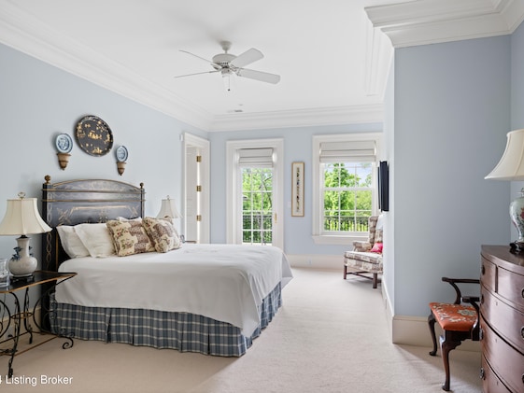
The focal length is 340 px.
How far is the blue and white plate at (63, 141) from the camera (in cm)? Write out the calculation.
Edges: (63, 132), (63, 153)
Actual span ≈ 21.2 cm
Span in pixels = 153 - 132 = 21 px
Depth = focal length × actual span / span in pixels = 340 × 21.2 / 21 = 343.2 cm
